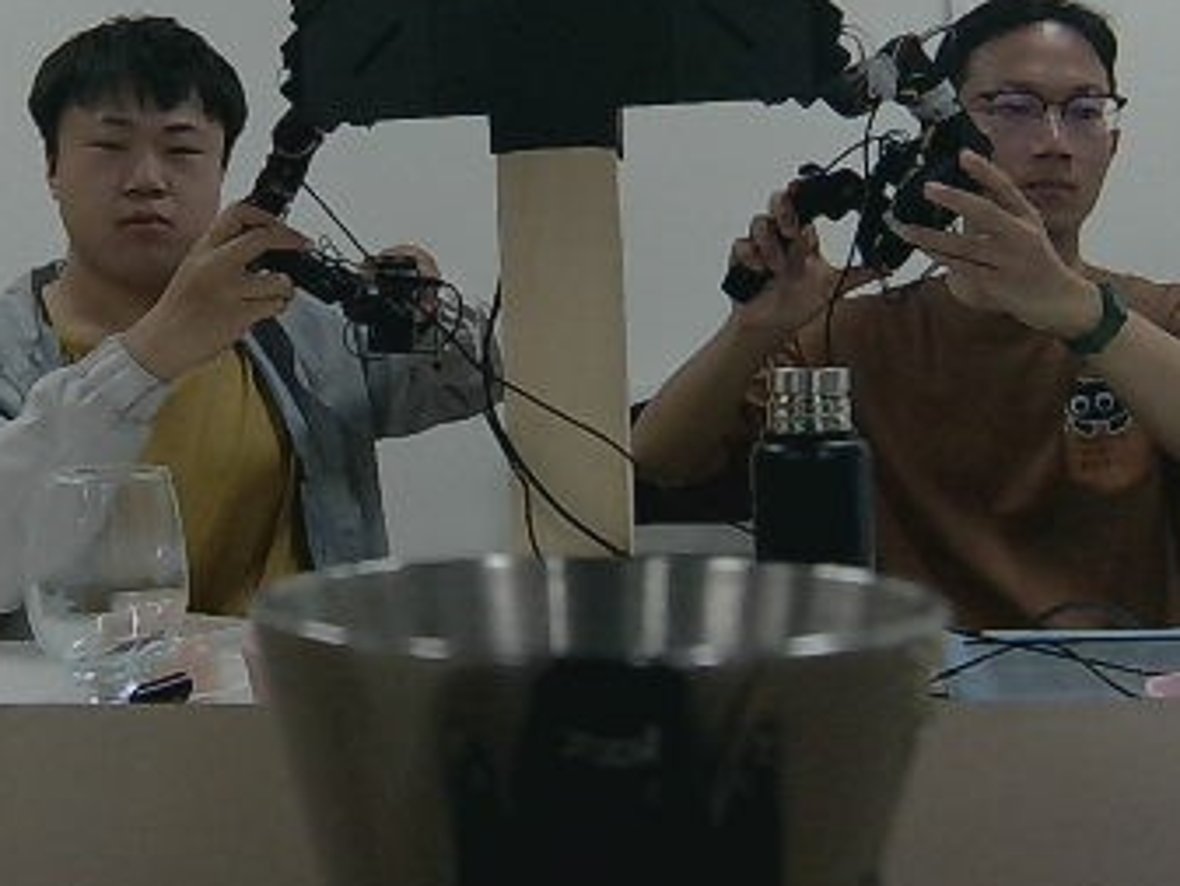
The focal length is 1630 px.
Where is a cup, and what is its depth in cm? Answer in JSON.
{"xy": [604, 835], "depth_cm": 20.4}
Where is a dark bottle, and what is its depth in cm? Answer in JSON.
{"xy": [807, 467], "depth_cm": 94.6}
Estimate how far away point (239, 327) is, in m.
1.293
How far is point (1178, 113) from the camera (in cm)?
244.0
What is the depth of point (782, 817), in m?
0.221
